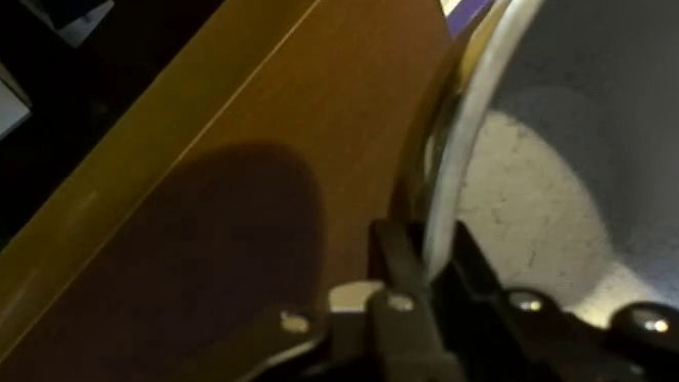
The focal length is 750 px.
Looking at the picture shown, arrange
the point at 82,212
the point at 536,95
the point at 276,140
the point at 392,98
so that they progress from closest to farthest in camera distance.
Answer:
the point at 536,95 → the point at 82,212 → the point at 276,140 → the point at 392,98

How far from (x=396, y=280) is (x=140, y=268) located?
140mm

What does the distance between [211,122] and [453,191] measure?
117 millimetres

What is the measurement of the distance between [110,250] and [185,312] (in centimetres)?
5.2

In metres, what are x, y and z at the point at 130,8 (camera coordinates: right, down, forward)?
(-0.176, -0.153, 0.616)

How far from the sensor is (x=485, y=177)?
21.0 cm

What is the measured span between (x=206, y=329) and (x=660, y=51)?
18.8 centimetres

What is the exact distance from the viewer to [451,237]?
15.3 centimetres

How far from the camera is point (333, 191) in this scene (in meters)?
0.313

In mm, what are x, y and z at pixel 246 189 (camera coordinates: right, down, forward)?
(-34, -1, 274)

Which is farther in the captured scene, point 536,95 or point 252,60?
point 252,60

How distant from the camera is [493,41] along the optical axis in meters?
0.148

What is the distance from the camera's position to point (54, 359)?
0.246m

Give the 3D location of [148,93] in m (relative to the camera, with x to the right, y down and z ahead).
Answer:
(-0.067, -0.034, 0.260)

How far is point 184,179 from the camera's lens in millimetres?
249

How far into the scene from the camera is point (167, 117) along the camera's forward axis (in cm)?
25.2

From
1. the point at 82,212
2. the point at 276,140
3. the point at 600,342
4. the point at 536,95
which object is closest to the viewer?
the point at 600,342

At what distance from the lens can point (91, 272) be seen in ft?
0.787

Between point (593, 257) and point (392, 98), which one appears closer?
point (593, 257)

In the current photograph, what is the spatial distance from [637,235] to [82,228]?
0.175m

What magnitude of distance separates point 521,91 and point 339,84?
0.287 feet

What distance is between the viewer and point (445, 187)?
15.0 centimetres
